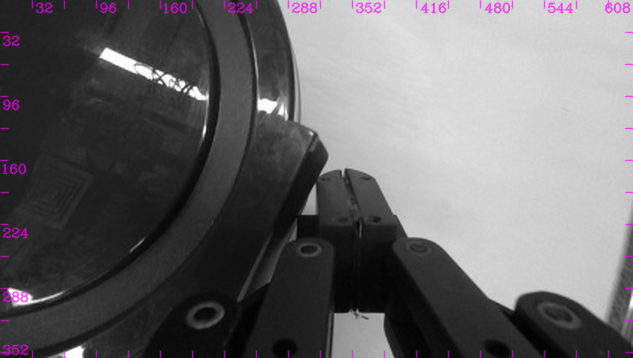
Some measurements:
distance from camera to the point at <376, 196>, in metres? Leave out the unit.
0.09
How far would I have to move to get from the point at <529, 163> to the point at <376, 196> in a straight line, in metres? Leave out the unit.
0.11
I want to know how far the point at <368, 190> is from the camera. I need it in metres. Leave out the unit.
0.10
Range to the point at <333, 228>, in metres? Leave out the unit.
0.08
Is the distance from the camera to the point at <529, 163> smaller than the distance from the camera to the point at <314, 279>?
No
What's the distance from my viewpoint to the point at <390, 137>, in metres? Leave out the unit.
0.16
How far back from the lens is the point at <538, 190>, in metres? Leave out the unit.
0.16
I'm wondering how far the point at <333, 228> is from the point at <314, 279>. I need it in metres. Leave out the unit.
0.02
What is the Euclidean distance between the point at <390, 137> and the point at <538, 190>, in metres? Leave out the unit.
0.08
